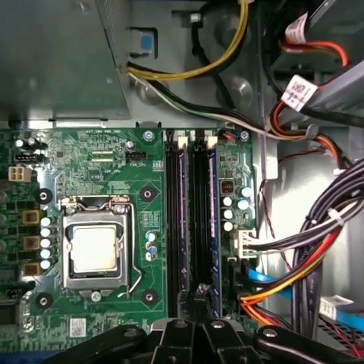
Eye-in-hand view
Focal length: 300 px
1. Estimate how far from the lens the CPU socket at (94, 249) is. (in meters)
approx. 0.211 meters
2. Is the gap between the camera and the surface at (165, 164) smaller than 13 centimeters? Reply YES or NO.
NO
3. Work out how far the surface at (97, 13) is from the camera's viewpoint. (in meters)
approx. 0.101 meters
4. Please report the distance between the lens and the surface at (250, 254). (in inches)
approx. 7.9 inches
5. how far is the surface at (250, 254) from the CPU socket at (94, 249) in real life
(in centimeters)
approx. 10.9 centimeters
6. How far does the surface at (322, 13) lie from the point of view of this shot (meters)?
approx. 0.169 meters
